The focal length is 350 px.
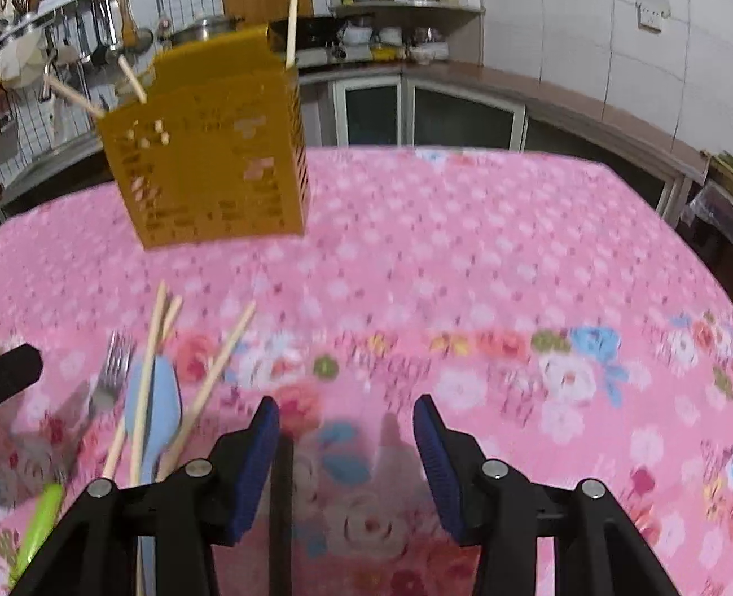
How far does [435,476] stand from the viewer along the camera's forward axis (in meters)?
0.089

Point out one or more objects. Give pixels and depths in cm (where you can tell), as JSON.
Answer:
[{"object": "light blue spoon", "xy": [153, 402], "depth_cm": 14.9}, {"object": "dark chopstick", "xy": [280, 504], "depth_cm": 12.4}, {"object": "yellow slotted utensil holder", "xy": [211, 167], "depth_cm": 22.1}, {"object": "green handle", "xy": [38, 530]}]

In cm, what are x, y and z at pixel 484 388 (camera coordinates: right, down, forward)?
(6.0, 4.5, 16.5)

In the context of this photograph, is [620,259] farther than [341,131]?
No

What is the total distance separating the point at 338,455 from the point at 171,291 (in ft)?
0.545

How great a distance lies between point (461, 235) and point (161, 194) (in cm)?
23.7

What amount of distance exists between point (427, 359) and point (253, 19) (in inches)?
65.05

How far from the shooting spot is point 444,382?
0.554 feet

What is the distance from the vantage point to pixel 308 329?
0.194 m

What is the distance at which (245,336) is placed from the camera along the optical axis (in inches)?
7.48

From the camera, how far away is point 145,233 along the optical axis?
0.252m

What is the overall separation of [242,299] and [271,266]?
3.6 centimetres

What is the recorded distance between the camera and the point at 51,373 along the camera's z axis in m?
0.162

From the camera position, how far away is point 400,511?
123mm

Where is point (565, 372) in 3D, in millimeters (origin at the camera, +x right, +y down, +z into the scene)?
(112, 40, 169)

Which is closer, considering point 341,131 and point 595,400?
point 595,400

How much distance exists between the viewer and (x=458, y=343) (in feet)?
0.611
